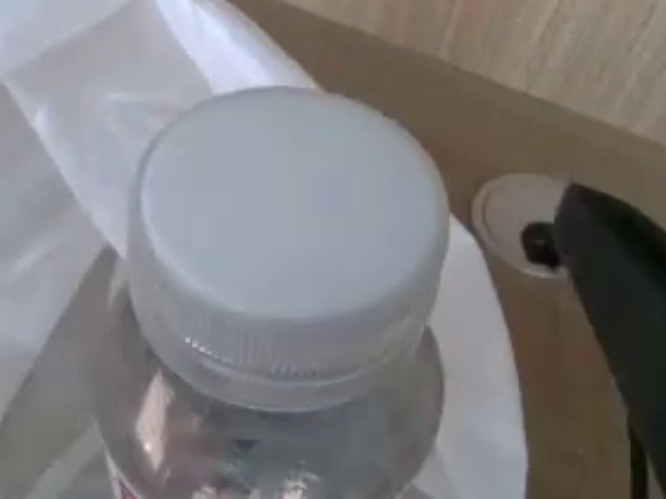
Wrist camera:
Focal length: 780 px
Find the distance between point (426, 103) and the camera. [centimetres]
40.1
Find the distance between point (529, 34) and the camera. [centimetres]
38.6
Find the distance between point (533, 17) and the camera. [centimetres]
38.0
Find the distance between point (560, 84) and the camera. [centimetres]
39.7
